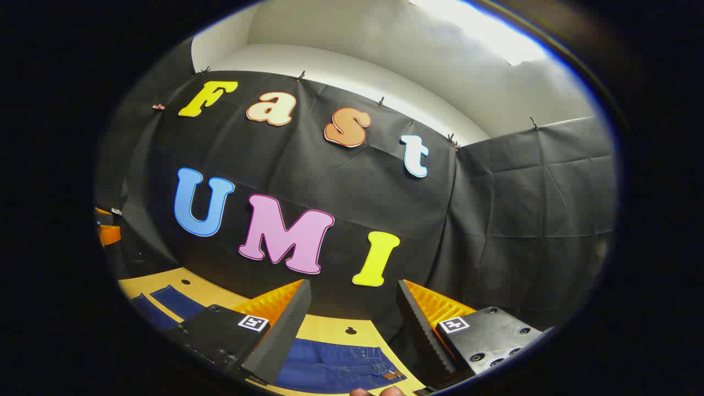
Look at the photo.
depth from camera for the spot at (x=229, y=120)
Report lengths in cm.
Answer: About 53.9 centimeters.
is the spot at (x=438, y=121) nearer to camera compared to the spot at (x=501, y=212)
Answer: no
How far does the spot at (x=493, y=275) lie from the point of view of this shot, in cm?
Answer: It's about 54.1 centimeters away.
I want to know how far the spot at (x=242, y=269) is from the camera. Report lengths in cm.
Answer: Close to 54.9 centimeters.
